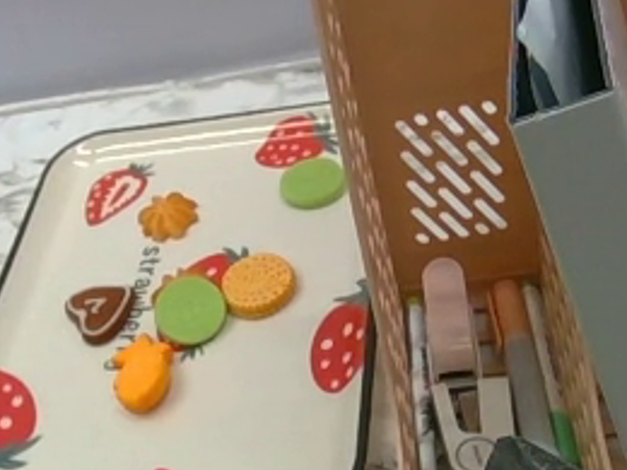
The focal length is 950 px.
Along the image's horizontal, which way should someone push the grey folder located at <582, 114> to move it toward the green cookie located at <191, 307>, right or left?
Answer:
left
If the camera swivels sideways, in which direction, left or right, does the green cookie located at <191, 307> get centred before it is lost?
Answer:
left
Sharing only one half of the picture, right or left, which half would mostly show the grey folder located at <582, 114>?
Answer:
right
